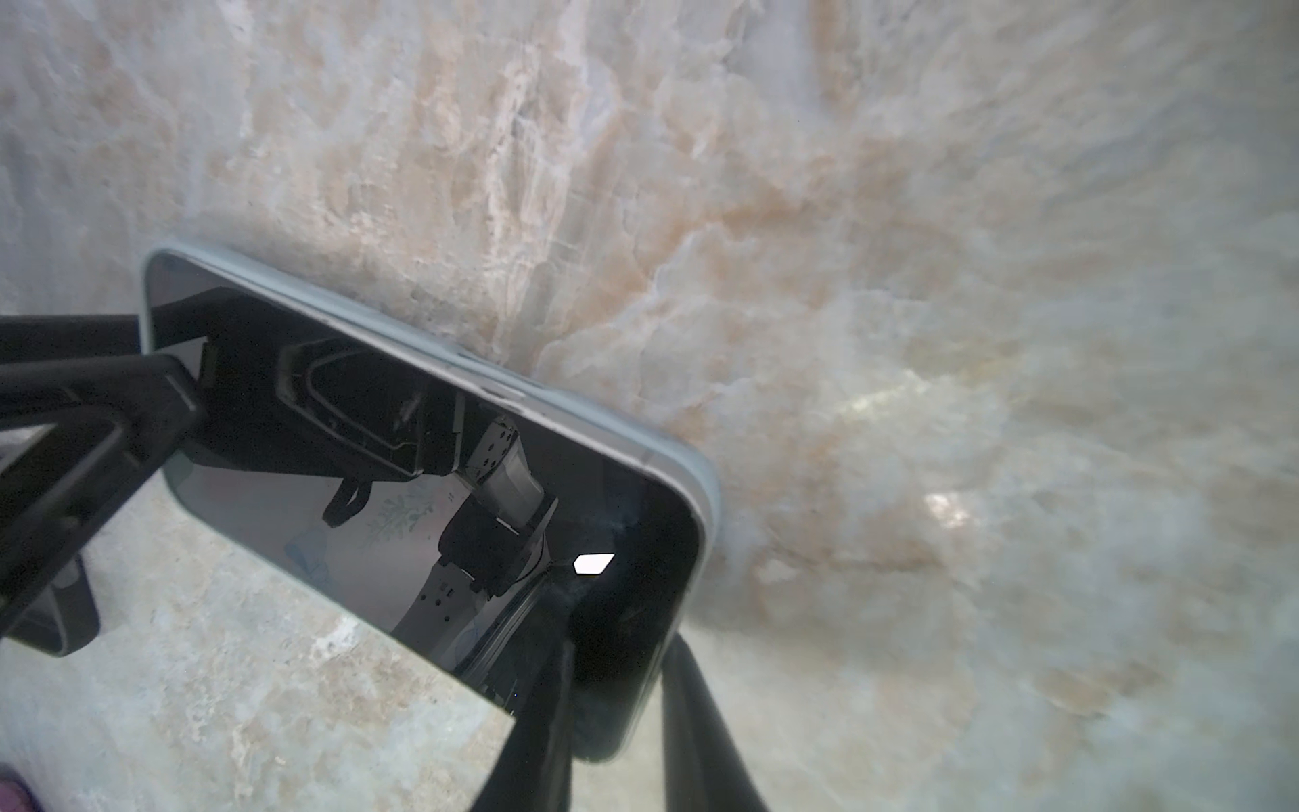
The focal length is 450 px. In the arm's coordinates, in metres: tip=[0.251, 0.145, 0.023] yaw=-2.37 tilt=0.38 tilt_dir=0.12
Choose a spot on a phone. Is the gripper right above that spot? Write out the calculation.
Phone: at (448, 455)
Spot straight below the gripper: (610, 667)
Gap right in the image ≈ -0.035 m
Gap up in the image ≈ 0.040 m
Image right, in the arm's axes = (cos(yaw), sin(yaw)) = (cos(-2.37), sin(-2.37)) = (-0.717, -0.697)
Image up, in the arm's axes = (-sin(yaw), cos(yaw)) = (0.697, -0.717)
Move = gap right * image right + gap up * image up = -0.035 * (-0.717, -0.697) + 0.040 * (0.697, -0.717) = (0.053, -0.004) m
Target = tip + move = (0.251, 0.145) + (0.053, -0.004) = (0.304, 0.141) m
Length of the move = sqrt(0.053^2 + (-0.004)^2) = 0.053 m
Lined up (within 0.02 m)? 0.053 >= 0.02, so no
